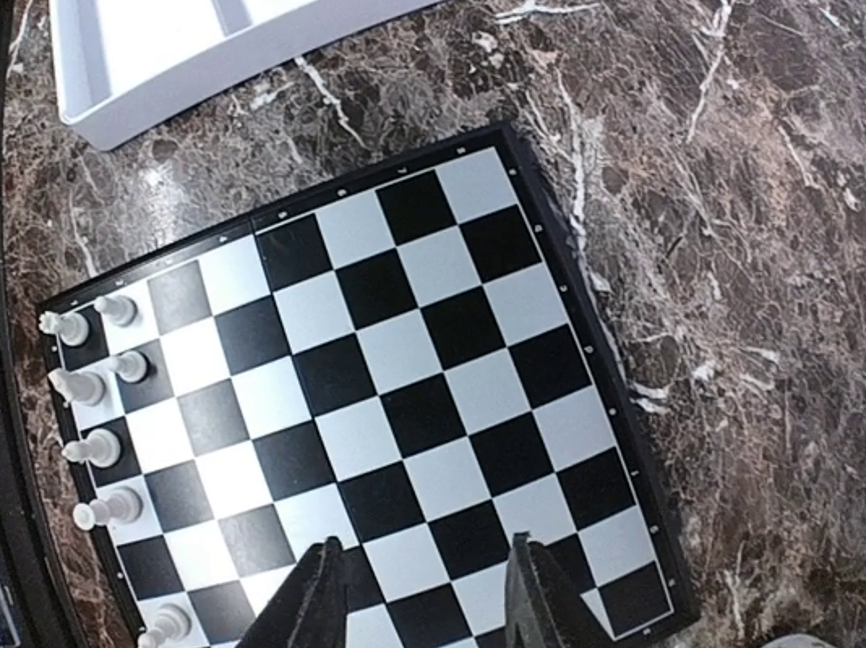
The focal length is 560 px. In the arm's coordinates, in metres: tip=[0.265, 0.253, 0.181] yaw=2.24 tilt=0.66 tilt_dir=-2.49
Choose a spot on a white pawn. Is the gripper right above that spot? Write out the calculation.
White pawn: pixel (70, 326)
Where the gripper would land: (424, 473)
Gap right in the picture ≈ -0.184 m
Gap up in the picture ≈ 0.065 m
Picture right, in the arm's axes = (cos(yaw), sin(yaw)) = (cos(2.24), sin(2.24)) = (-0.620, 0.784)
Picture up, in the arm's axes = (-sin(yaw), cos(yaw)) = (-0.784, -0.620)
Move = gap right × picture right + gap up × picture up = -0.184 × (-0.620, 0.784) + 0.065 × (-0.784, -0.620) = (0.063, -0.185) m
New position = tip + move = (0.265, 0.253) + (0.063, -0.185) = (0.328, 0.068) m
Length of the move = √(0.063² + (-0.185)²) = 0.195 m
Lined up (within 0.02 m)? 0.195 ≥ 0.02, so no
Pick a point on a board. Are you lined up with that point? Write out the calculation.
Board: pixel (383, 375)
Where the gripper would land: (424, 473)
Gap right in the picture ≈ -0.019 m
Gap up in the picture ≈ 0.045 m
Picture right, in the arm's axes = (cos(yaw), sin(yaw)) = (cos(2.24), sin(2.24)) = (-0.620, 0.784)
Picture up, in the arm's axes = (-sin(yaw), cos(yaw)) = (-0.784, -0.620)
Move = gap right × picture right + gap up × picture up = -0.019 × (-0.620, 0.784) + 0.045 × (-0.784, -0.620) = (-0.024, -0.043) m
New position = tip + move = (0.265, 0.253) + (-0.024, -0.043) = (0.241, 0.210) m
Length of the move = √((-0.024)² + (-0.043)²) = 0.049 m
Lined up (within 0.02 m)? 0.049 ≥ 0.02, so no
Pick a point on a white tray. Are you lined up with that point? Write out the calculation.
White tray: pixel (177, 2)
Where the gripper would land: (424, 473)
Gap right in the picture ≈ -0.164 m
Gap up in the picture ≈ 0.286 m
Picture right, in the arm's axes = (cos(yaw), sin(yaw)) = (cos(2.24), sin(2.24)) = (-0.620, 0.784)
Picture up, in the arm's axes = (-sin(yaw), cos(yaw)) = (-0.784, -0.620)
Move = gap right × picture right + gap up × picture up = -0.164 × (-0.620, 0.784) + 0.286 × (-0.784, -0.620) = (-0.123, -0.306) m
New position = tip + move = (0.265, 0.253) + (-0.123, -0.306) = (0.142, -0.053) m
Length of the move = √((-0.123)² + (-0.306)²) = 0.330 m
Lined up (within 0.02 m)? 0.330 ≥ 0.02, so no
